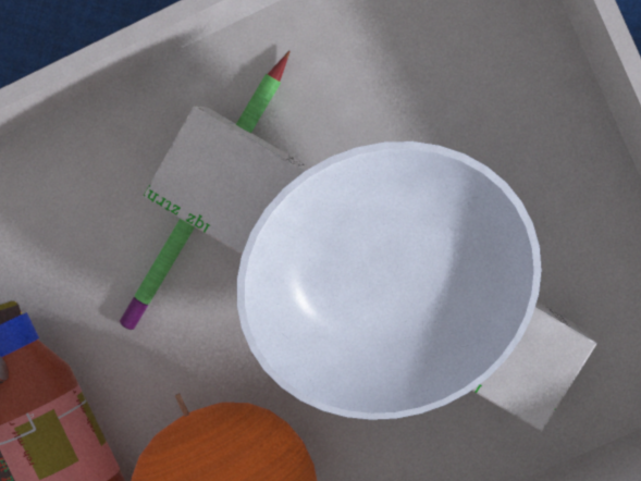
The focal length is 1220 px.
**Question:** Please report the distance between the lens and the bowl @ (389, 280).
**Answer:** 508 mm

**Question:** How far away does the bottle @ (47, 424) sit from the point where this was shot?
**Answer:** 531 mm

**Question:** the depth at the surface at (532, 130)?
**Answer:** 547 mm

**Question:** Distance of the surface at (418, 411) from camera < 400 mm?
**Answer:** no

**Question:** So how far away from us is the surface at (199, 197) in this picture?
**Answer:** 520 mm

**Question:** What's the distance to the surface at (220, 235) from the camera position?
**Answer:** 521 mm

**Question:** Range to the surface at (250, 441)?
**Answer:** 503 mm

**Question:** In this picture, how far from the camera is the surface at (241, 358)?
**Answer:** 566 mm

